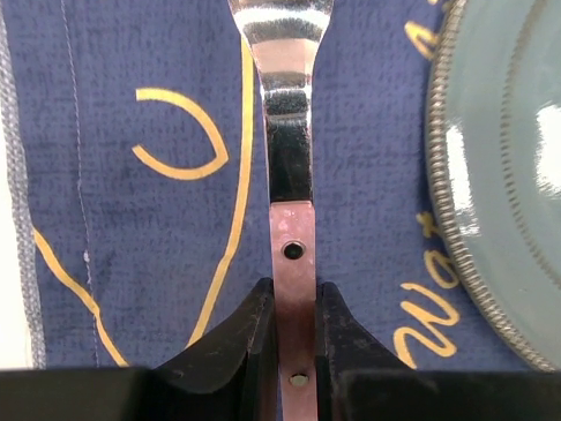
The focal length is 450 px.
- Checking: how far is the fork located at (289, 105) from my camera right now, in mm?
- The distance from the camera to the fork located at (289, 105) is 123 mm.
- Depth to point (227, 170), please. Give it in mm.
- Point (227, 170) sits 161 mm from the camera.
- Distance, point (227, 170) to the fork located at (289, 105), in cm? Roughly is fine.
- Point (227, 170) and the fork located at (289, 105) sit about 5 cm from each other.
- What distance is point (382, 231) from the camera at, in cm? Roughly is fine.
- Point (382, 231) lies at roughly 16 cm from the camera.
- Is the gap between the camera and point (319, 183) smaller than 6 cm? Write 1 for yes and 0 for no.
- 0
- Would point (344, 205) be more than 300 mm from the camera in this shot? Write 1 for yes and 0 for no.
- 0
